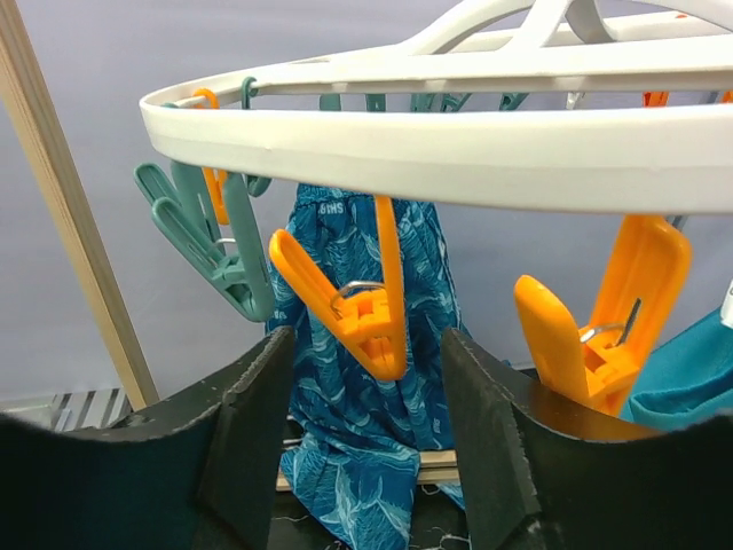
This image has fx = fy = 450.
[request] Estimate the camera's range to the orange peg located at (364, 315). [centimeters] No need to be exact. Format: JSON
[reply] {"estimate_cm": 12}
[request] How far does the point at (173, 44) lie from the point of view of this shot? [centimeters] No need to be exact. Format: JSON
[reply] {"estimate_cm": 39}
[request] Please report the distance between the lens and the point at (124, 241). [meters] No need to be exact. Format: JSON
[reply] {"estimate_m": 0.48}
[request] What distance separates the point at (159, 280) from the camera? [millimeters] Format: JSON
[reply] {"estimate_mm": 512}
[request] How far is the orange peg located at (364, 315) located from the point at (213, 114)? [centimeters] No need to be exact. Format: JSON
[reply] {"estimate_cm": 7}
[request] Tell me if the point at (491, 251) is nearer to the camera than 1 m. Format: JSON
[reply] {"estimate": true}
